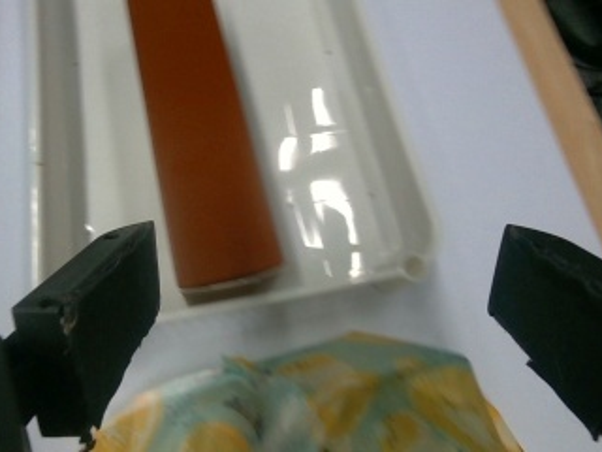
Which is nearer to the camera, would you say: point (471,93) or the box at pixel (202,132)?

The nearer one is the box at pixel (202,132).

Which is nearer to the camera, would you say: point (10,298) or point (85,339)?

The nearer one is point (85,339).

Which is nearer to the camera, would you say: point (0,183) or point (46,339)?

The nearer one is point (46,339).

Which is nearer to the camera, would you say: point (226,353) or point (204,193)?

The nearer one is point (204,193).

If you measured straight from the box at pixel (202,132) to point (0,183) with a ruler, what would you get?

I'd say 12.7 cm.

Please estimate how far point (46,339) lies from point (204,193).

13.1 cm

